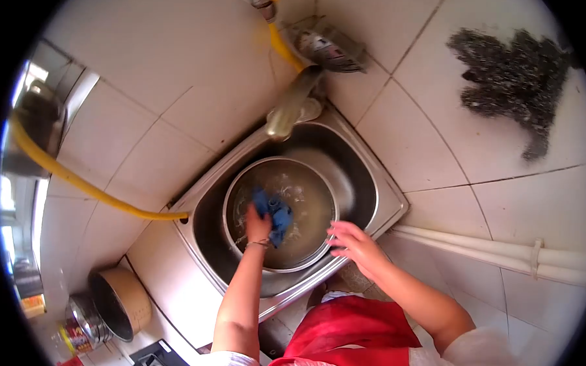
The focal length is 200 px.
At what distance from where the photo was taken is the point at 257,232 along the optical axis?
18.14 inches

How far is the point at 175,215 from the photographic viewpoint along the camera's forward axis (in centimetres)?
45.5

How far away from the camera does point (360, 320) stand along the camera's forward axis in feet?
1.475

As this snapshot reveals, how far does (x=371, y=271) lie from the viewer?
0.327 metres

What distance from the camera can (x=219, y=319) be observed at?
28.3cm

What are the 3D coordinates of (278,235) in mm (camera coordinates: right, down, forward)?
(-39, 134, 504)

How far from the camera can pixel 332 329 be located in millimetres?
448

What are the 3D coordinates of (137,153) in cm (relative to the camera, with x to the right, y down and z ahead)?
(-38.5, -7.7, 38.0)

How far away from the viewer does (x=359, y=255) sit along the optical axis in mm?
342

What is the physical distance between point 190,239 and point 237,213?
0.499 feet

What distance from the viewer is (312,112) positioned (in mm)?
383

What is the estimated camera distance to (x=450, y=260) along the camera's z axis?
0.461 m

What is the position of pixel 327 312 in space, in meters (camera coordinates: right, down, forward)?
(0.106, 0.415, 0.533)
